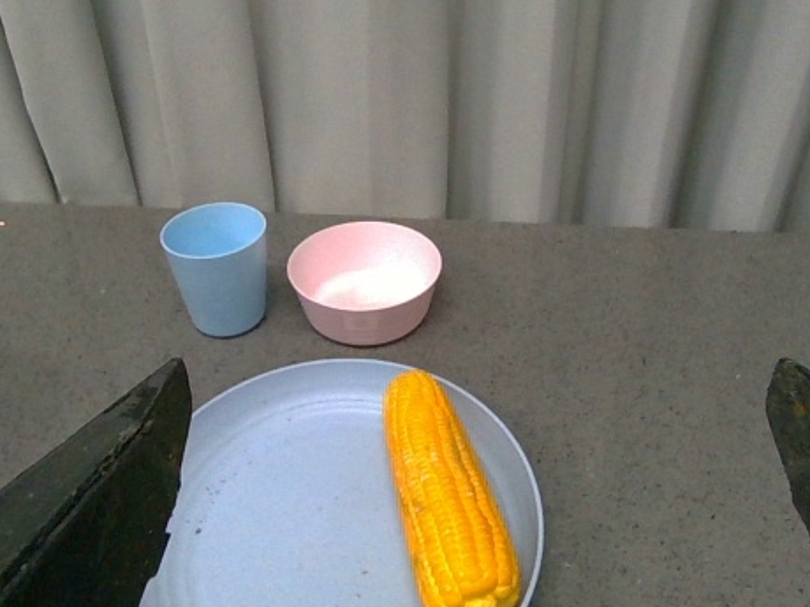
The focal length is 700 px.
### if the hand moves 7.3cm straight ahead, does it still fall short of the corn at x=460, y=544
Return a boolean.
True

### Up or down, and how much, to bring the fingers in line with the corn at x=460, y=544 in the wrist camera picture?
Down 23.0cm.

